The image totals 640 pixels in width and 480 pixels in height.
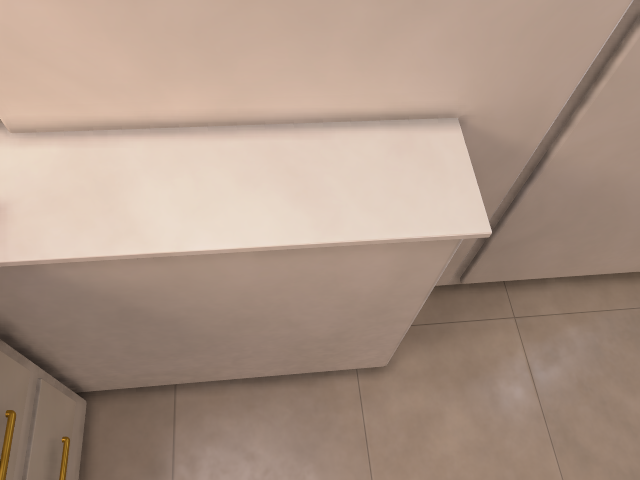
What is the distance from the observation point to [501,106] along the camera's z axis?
39.60 inches

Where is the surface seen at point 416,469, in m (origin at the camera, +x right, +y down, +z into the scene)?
(0.276, 0.655, 1.521)

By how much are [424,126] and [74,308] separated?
2.493ft

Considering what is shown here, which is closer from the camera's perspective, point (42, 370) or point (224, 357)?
point (42, 370)

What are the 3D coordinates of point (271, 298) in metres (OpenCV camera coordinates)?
(-0.100, 0.120, 1.093)

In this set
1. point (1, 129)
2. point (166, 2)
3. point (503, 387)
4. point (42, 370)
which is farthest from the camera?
point (503, 387)

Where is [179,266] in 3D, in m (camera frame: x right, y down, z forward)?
(-0.245, 0.046, 0.929)

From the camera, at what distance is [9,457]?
3.468 ft

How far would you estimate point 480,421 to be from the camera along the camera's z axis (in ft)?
5.245

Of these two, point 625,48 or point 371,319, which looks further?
point 371,319

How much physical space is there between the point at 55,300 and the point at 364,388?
0.953 m

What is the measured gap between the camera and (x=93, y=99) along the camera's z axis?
886mm

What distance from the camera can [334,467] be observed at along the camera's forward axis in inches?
59.43

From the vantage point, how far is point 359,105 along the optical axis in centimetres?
96.4

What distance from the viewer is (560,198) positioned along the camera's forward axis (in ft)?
4.357

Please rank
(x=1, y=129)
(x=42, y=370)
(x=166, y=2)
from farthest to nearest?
(x=42, y=370), (x=1, y=129), (x=166, y=2)

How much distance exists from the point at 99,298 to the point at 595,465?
1449 millimetres

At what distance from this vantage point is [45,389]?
1.244 meters

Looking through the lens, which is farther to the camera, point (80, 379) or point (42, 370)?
point (80, 379)

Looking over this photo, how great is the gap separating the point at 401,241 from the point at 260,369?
80.3cm

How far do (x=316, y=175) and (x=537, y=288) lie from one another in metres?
1.207

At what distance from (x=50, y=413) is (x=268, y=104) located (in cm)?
91.1

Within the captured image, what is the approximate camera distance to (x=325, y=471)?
1503 millimetres
